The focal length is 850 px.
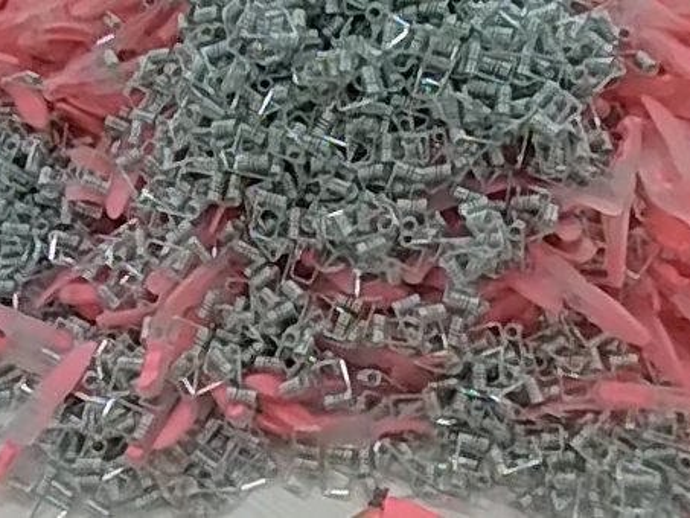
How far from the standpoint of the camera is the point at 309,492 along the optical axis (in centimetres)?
38.9

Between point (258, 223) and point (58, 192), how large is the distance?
0.123 m

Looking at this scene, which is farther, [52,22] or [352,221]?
[52,22]

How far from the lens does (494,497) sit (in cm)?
38.3

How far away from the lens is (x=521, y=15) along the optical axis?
39.9 cm

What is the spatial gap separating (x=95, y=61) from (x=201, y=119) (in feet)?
0.317

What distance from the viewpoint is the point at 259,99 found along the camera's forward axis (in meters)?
0.410

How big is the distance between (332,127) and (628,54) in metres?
0.152

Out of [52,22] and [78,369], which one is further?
[52,22]

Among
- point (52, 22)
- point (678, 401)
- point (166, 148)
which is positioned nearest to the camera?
point (678, 401)

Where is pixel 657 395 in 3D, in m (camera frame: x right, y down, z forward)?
(0.138, 0.060, 0.381)

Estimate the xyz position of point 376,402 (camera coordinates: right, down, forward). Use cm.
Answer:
(1.5, 6.7, 39.7)

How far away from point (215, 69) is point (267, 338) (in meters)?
0.135

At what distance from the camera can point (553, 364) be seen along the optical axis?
39.7 centimetres

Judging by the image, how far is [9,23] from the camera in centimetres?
48.5

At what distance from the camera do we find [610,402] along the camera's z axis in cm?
38.0

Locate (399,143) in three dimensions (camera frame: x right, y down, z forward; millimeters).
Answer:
(25, -53, 394)

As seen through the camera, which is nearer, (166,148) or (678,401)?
(678,401)

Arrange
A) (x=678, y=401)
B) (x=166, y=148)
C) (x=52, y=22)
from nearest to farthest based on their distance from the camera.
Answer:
(x=678, y=401) < (x=166, y=148) < (x=52, y=22)

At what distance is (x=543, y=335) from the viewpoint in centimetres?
40.1

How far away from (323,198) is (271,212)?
1.02 inches

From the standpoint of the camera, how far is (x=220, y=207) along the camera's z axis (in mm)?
409

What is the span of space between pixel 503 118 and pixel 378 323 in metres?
0.109
